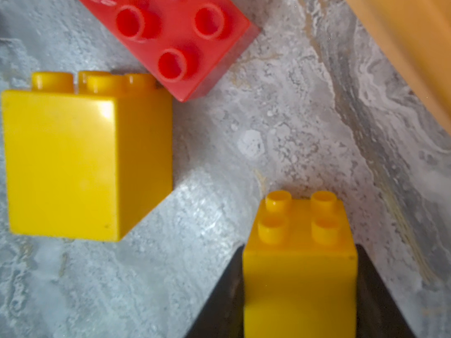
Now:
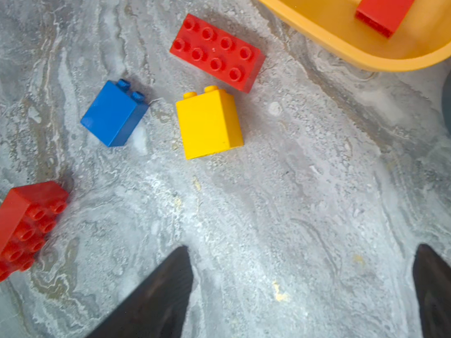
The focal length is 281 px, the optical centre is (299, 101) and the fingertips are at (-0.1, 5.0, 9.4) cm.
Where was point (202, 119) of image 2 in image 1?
[57, 161]
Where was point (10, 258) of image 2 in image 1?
out of view
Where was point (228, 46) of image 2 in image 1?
out of view
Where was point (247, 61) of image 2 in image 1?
[213, 41]
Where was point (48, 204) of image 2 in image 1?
out of view
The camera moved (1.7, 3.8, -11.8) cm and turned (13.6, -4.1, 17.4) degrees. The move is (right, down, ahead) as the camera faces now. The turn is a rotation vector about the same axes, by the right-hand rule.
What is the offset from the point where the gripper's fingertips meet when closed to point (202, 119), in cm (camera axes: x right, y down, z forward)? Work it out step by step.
Same point in image 1: (57, 161)
Lens distortion: small
Without the rotation = (57, 161) rotated by (-13.6, 4.1, -17.4) degrees = (105, 303)
Shift in y = 303 - 119 = 184 px
Pixels from centre = 303 - 101 = 202 px
Depth = (focal length * move down - pixels from centre * move ahead) / shift = (281 * 3.8 - 202 * (-11.8)) / 184 = (1067.8 - (-2383.6)) / 184 = 3451.4 / 184 = 18.8 cm
Right of the camera ≈ -6.6 cm
Down from the camera ≈ 1.1 cm
Offset = (right, down, depth) - fingertips = (-6.6, 1.1, 18.8) - (-0.1, 5.0, 9.4) = (-6.5, -3.9, 9.4) cm
Would closing now pinch that exact spot? no
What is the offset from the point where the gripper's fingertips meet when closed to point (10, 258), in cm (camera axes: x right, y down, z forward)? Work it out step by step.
Same point in image 1: out of view, so can't triangulate
Estimated depth ≈ 20.1 cm
Right of the camera ≈ -20.8 cm
Down from the camera ≈ 10.6 cm
Offset = (right, down, depth) - fingertips = (-20.8, 10.6, 20.1) - (-0.1, 5.0, 9.4) = (-20.7, 5.6, 10.7) cm
Would closing now pinch that exact spot? no
